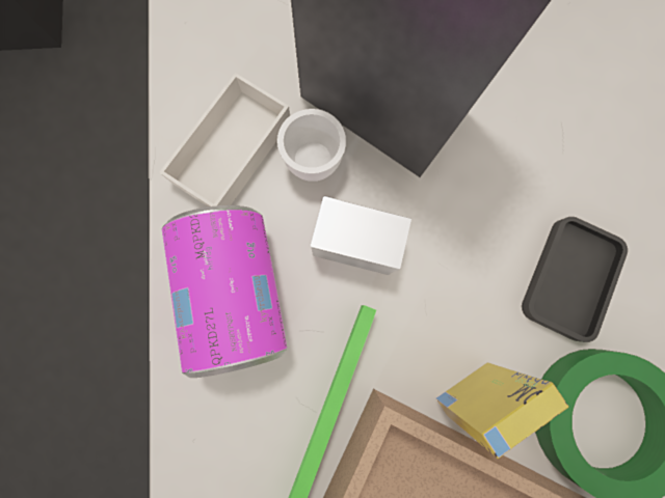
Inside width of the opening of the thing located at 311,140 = 4cm
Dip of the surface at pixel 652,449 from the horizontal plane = 90°
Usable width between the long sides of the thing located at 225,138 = 5cm
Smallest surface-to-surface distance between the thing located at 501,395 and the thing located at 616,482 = 3cm
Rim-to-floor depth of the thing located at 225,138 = 2cm
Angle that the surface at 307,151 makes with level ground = 0°
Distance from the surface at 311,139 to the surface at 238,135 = 7cm
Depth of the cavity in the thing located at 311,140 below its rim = 4cm
